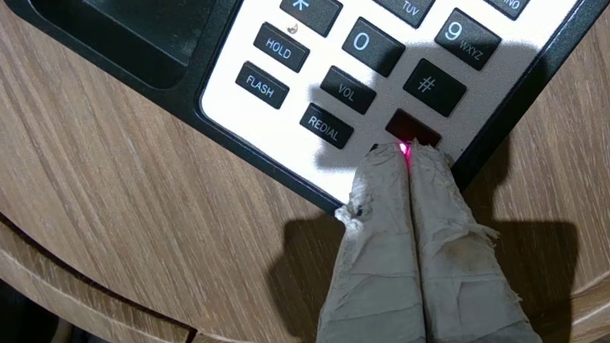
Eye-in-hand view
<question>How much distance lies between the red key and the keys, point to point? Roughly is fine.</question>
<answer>About 3 cm, straight-line.</answer>
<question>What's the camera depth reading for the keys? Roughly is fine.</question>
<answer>It's roughly 11 cm from the lens.</answer>
